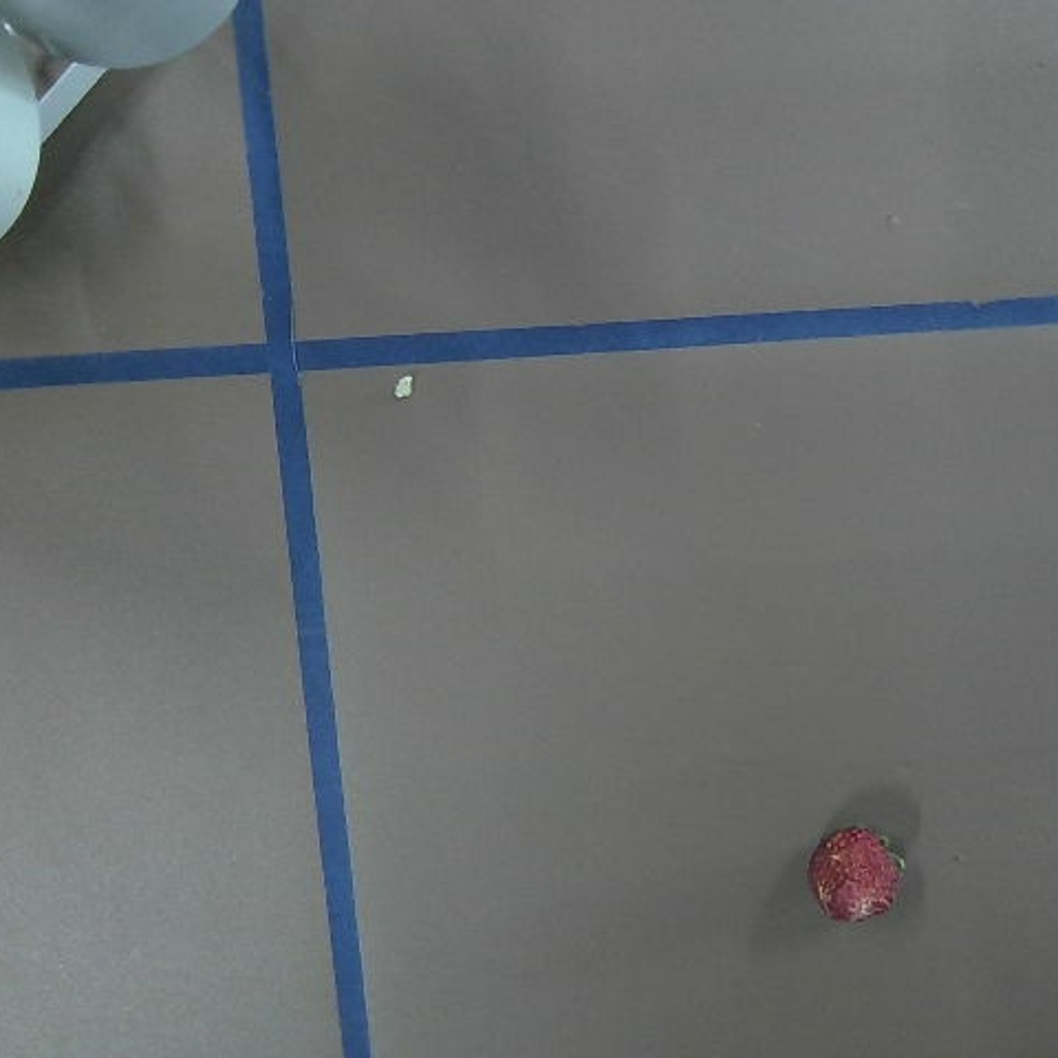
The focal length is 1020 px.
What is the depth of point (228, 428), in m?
0.34
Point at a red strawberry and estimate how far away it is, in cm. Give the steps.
Position in the image: (856, 869)
Endpoints: (856, 827), (856, 920)
Size in pixels = 920 - 827 = 93 px
True size ~ 3.0 cm
Distance = focal length * true size / size in pixels = 1020 * 3.0 / 93 = 32.9 cm
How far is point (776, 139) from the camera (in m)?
0.34
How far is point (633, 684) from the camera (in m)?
0.36
